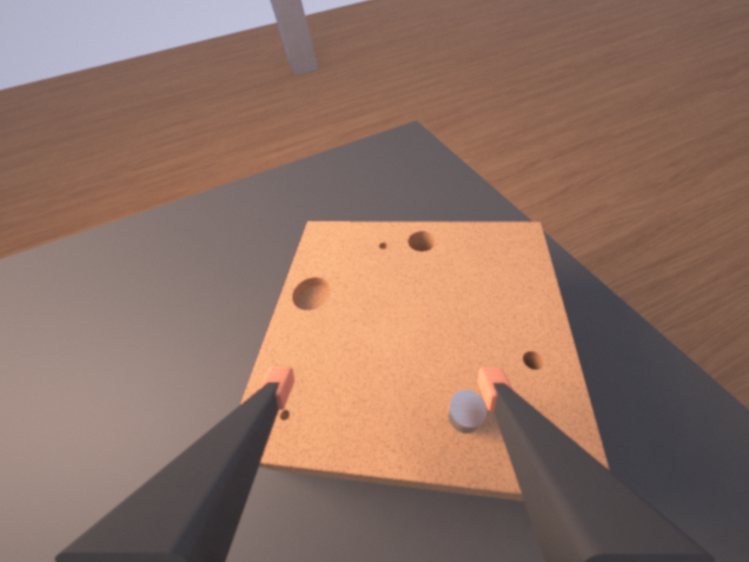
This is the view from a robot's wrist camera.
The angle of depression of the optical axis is 54°.
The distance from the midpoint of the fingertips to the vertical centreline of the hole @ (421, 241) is 11.6 centimeters.
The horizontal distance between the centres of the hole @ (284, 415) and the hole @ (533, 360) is 13.7 centimeters.
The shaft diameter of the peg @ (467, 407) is 1.6 centimeters.
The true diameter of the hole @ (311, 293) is 2.7 centimeters.
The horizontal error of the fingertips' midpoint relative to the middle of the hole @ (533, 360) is 7.9 centimeters.
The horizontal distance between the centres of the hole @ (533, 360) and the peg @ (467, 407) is 4.9 centimeters.
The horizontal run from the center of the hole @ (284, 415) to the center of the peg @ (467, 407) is 9.4 centimeters.
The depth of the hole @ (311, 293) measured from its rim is 1.0 centimeters.
